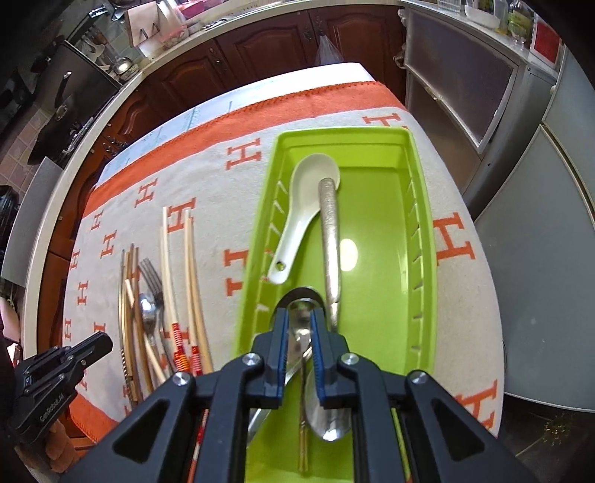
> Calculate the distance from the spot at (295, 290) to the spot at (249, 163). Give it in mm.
163 mm
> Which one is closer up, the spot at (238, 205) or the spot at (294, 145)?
the spot at (294, 145)
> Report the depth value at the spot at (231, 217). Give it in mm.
220 mm
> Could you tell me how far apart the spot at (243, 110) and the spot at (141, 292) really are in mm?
293 mm
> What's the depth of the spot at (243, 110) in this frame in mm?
289 mm
